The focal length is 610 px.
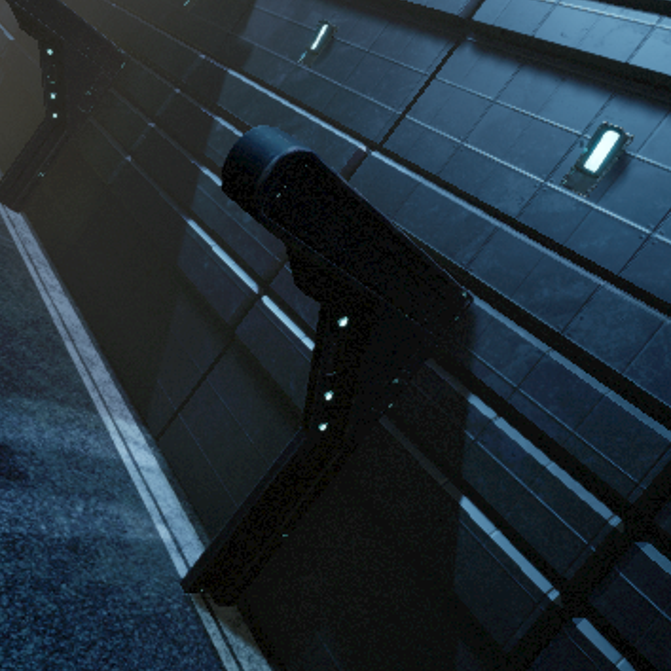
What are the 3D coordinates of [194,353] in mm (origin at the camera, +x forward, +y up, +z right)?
(10293, -266, -2389)

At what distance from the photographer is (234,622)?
776 cm

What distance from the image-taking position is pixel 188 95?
1285cm

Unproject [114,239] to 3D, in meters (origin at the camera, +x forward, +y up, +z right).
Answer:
(12.90, 2.09, -4.74)

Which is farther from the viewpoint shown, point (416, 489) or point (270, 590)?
point (270, 590)

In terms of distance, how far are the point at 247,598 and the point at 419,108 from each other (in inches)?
291

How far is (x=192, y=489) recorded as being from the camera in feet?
30.7

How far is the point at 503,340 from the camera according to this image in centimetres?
702

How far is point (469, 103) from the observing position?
28.3ft

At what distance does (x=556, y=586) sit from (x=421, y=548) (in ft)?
4.63

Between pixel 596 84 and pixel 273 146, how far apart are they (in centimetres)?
509

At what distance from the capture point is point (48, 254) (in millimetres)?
14360

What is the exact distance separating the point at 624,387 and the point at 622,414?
0.98ft

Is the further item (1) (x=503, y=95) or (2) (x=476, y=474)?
(1) (x=503, y=95)

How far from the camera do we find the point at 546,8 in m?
8.08

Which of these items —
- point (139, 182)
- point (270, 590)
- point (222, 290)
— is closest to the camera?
point (270, 590)

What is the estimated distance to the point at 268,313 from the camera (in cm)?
929

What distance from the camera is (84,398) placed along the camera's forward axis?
32.3 ft

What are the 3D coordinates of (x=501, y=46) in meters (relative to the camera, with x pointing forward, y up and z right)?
(8.60, 4.27, 2.43)

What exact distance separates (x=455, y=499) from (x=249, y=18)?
11032 millimetres

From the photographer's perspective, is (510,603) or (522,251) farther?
(522,251)

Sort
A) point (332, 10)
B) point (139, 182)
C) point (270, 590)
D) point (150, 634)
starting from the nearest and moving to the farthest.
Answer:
point (150, 634) < point (270, 590) < point (332, 10) < point (139, 182)

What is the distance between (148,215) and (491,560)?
9117 millimetres
